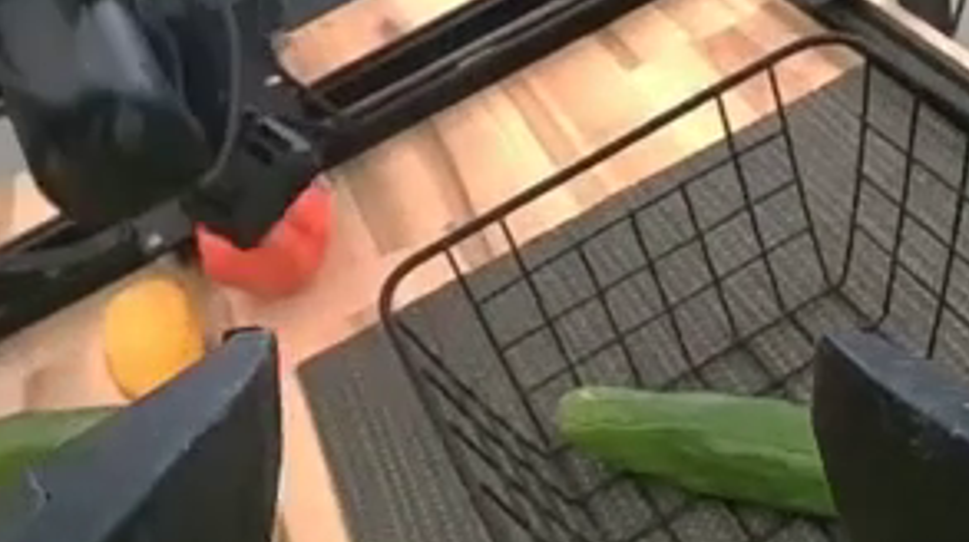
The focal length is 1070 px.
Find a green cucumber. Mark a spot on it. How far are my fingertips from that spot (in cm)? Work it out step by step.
Where the fingertips would meet: at (565, 372), depth ≈ 10.9 cm
Green cucumber: at (716, 444), depth ≈ 42.8 cm
Forward = object depth − fingertip depth = 42.8 − 10.9 = 31.9 cm
Right of the fingertips ≈ 9.1 cm
Down from the fingertips ≈ 8.3 cm
Total distance = √(forward² + right² + down²) = √(31.9² + 9.1² + 8.3²) = 34.2 cm
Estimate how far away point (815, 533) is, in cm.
42.0
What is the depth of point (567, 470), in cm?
48.0
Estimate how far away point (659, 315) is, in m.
0.480
